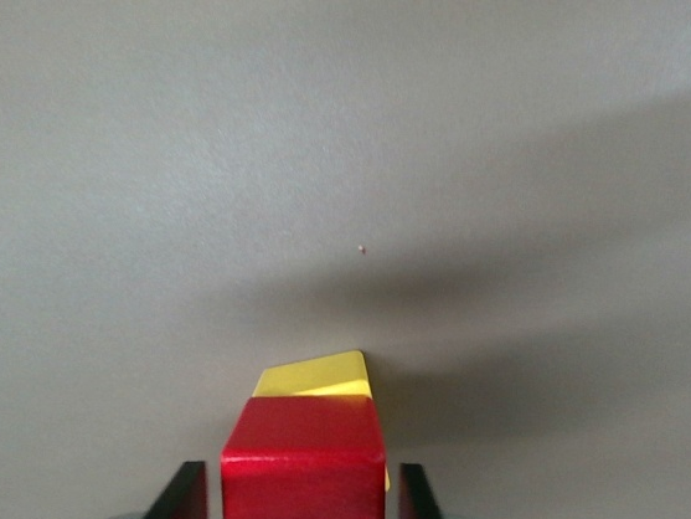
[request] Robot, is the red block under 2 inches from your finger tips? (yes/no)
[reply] Yes.
